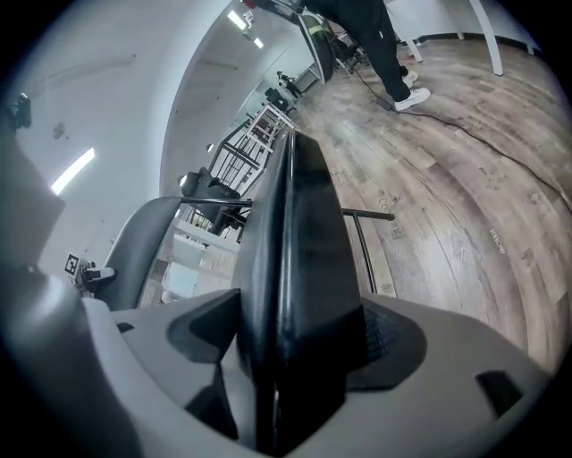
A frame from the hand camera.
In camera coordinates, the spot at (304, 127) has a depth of 201.6 centimeters.
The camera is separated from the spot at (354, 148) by 82.7 centimeters.
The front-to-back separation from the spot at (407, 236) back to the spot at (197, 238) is 25.1 centimeters.
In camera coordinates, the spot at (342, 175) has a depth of 81.7 centimeters.
